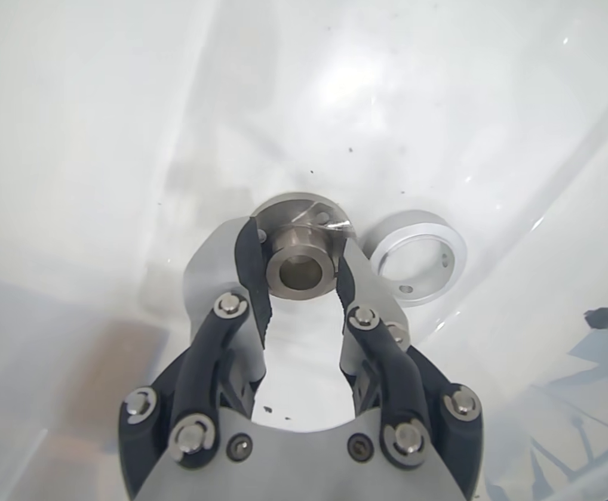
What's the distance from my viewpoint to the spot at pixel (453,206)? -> 14.2 centimeters
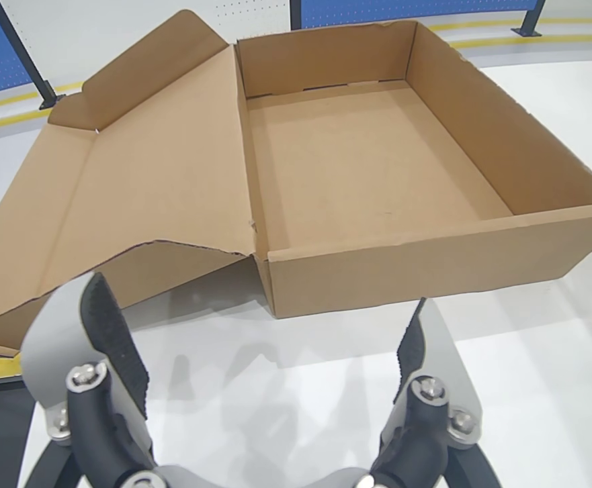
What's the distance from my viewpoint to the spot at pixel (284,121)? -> 39.4 centimeters
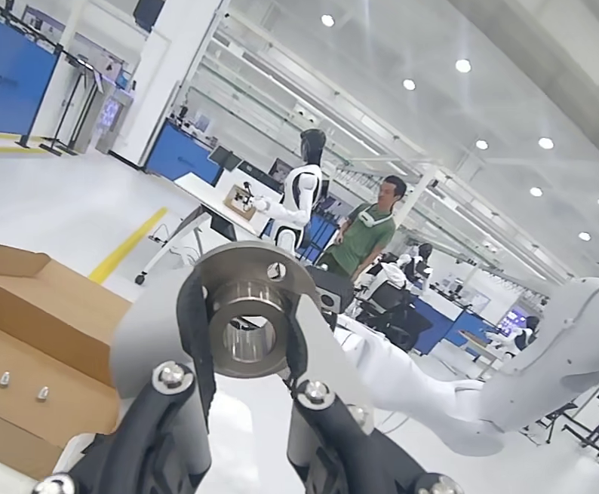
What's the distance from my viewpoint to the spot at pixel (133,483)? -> 6.0 centimeters
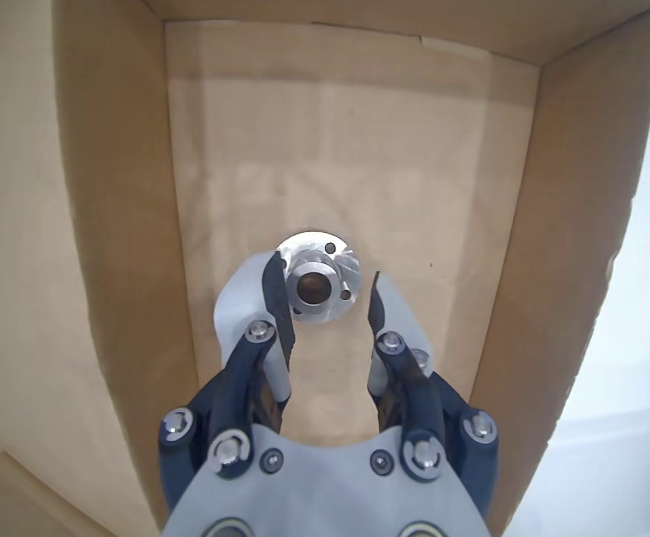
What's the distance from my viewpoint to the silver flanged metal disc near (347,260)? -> 15.6 centimeters
